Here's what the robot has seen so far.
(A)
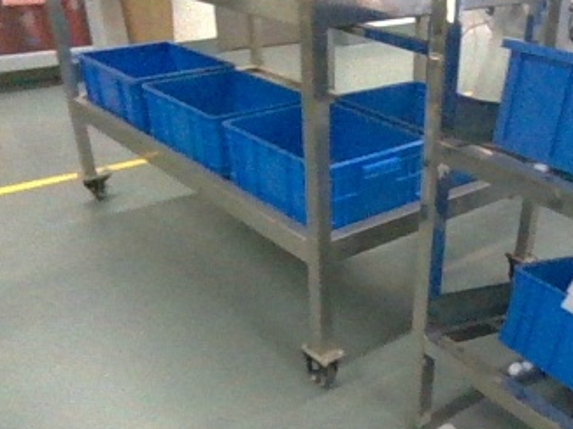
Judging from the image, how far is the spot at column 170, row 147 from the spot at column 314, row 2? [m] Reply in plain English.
The distance from the spot at column 170, row 147 to the spot at column 314, row 2 is 0.90 m.
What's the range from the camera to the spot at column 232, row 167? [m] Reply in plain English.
The scene depth at the spot at column 232, row 167 is 1.85 m.
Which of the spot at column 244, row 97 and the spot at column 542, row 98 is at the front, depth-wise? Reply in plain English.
Weighing the spot at column 244, row 97 against the spot at column 542, row 98 for camera distance, the nearer is the spot at column 542, row 98.
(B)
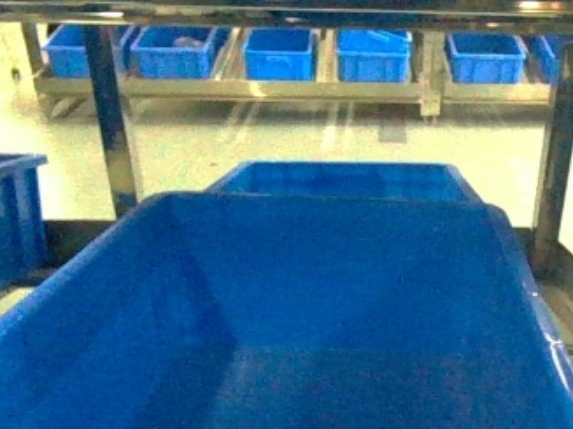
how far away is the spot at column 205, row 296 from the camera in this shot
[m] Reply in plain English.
Looking through the camera, the spot at column 205, row 296 is about 0.72 m away.
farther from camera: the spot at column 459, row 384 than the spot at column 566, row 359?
Yes
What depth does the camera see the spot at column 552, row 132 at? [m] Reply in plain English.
The spot at column 552, row 132 sits 1.00 m from the camera.
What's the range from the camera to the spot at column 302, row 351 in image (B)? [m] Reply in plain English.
The camera sees the spot at column 302, row 351 in image (B) at a depth of 0.71 m.
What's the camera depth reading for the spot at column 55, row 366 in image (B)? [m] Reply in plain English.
Seen from the camera, the spot at column 55, row 366 in image (B) lies at a depth of 0.46 m.
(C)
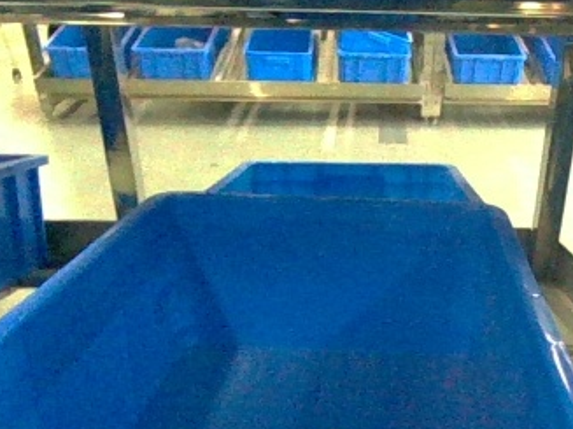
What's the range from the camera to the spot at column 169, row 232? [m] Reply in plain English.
From the lens, the spot at column 169, row 232 is about 0.69 m away.
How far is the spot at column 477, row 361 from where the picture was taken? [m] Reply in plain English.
The depth of the spot at column 477, row 361 is 0.65 m.
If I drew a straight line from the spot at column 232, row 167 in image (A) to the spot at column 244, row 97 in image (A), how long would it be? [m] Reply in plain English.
The spot at column 232, row 167 in image (A) and the spot at column 244, row 97 in image (A) sit about 0.52 m from each other.
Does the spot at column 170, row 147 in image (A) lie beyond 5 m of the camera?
No
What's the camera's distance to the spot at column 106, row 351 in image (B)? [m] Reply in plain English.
The camera's distance to the spot at column 106, row 351 in image (B) comes out to 0.54 m.
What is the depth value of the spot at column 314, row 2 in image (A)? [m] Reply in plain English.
The distance from the camera to the spot at column 314, row 2 in image (A) is 1.32 m.
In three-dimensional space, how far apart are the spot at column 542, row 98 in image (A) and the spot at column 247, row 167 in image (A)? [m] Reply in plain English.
The actual distance between the spot at column 542, row 98 in image (A) and the spot at column 247, row 167 in image (A) is close to 0.83 m.
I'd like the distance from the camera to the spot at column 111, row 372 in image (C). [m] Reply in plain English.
The spot at column 111, row 372 in image (C) lies at roughly 0.55 m from the camera.
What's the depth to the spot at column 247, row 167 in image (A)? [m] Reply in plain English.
The distance between the lens and the spot at column 247, row 167 in image (A) is 1.77 m.
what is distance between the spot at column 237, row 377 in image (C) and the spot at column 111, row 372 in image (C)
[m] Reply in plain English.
Taking depth into account, the spot at column 237, row 377 in image (C) and the spot at column 111, row 372 in image (C) are 0.16 m apart.
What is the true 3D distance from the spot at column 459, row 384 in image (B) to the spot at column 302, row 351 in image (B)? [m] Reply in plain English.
distance from the spot at column 459, row 384 in image (B) to the spot at column 302, row 351 in image (B) is roughly 0.17 m
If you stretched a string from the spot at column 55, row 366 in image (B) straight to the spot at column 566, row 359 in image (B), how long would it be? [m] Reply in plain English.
Measured in 3D, the distance from the spot at column 55, row 366 in image (B) to the spot at column 566, row 359 in image (B) is 0.31 m.
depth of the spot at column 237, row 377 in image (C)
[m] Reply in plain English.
Seen from the camera, the spot at column 237, row 377 in image (C) lies at a depth of 0.67 m.
